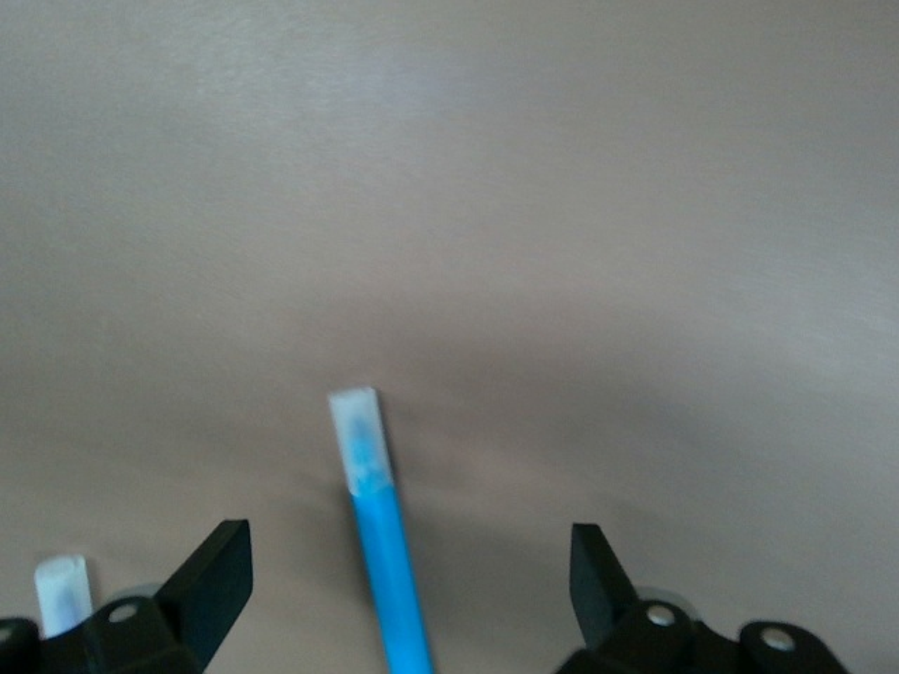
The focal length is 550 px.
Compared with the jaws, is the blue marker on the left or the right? left
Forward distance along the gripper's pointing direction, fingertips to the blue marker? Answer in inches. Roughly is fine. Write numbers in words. one inch
